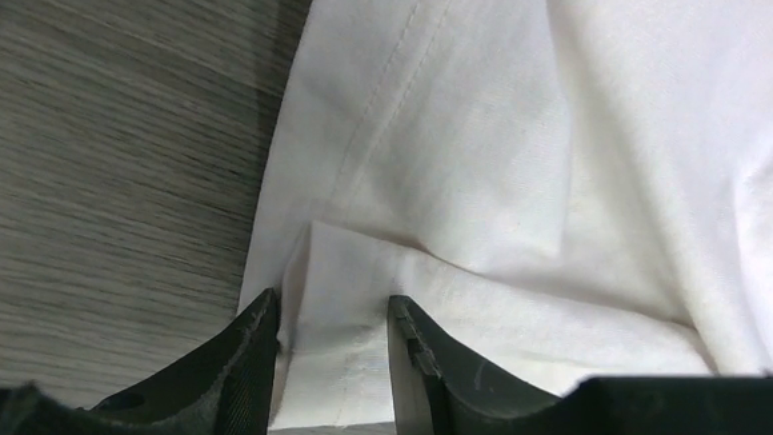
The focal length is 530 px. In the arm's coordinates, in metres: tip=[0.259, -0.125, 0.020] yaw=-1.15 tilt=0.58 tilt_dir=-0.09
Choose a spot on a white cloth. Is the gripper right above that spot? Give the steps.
White cloth: pixel (523, 143)
Where the gripper would land: (336, 307)
Error right in the image ~ 0.050 m
Error up in the image ~ 0.046 m
Image right, in the arm's axes = (cos(yaw), sin(yaw)) = (cos(-1.15), sin(-1.15)) = (0.408, -0.913)
Image up, in the arm's axes = (-sin(yaw), cos(yaw)) = (0.913, 0.408)
Move = error right * image right + error up * image up = 0.050 * (0.408, -0.913) + 0.046 * (0.913, 0.408) = (0.062, -0.027) m
New position = tip + move = (0.259, -0.125) + (0.062, -0.027) = (0.321, -0.152) m
Length of the move = sqrt(0.062**2 + (-0.027)**2) = 0.068 m
Lined up (within 0.02 m)? 0.068 >= 0.02, so no
